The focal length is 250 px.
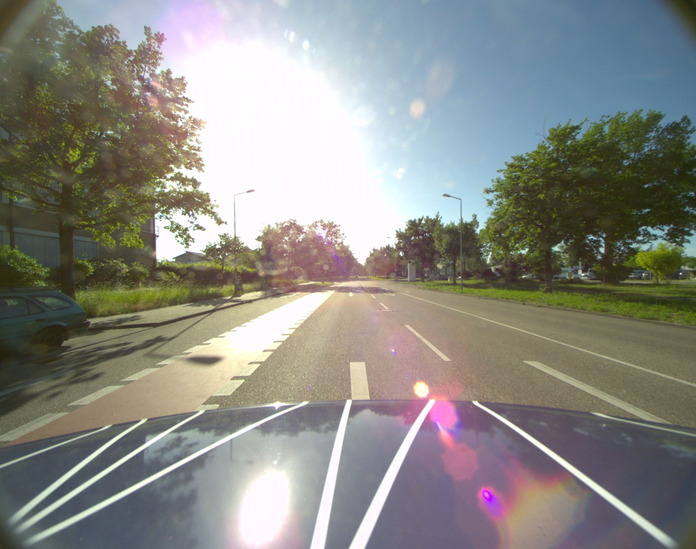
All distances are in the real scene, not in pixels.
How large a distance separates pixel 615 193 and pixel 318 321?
15.8 m

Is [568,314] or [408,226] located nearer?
[568,314]

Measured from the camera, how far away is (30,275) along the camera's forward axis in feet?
35.1

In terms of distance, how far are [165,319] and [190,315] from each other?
106 cm

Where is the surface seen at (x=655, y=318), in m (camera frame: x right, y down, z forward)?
(10.48, 1.52, 8.27)

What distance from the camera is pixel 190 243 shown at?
16.2m

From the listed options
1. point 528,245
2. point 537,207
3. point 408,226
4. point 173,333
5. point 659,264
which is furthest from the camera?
point 408,226

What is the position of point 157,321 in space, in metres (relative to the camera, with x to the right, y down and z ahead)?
(-7.33, 1.81, 9.45)

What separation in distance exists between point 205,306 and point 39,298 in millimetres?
8126

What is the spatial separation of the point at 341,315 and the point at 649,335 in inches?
367

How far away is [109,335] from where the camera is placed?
7.60m

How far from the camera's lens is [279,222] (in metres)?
46.3

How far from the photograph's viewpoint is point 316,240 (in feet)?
132

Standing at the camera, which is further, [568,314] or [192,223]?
[192,223]

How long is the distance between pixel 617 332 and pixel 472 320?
388cm

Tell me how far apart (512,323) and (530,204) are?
26.1 feet

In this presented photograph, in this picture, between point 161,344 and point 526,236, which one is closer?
point 161,344

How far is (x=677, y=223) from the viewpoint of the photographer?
14.3 m

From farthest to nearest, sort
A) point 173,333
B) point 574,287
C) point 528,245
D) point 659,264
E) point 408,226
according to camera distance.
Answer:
1. point 408,226
2. point 659,264
3. point 574,287
4. point 528,245
5. point 173,333

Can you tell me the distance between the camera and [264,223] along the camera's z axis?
111 feet

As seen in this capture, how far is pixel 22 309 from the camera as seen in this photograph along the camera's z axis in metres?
6.08

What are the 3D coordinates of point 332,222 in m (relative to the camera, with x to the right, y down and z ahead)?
(-2.55, -8.61, 41.12)

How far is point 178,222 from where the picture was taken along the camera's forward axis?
1594 centimetres
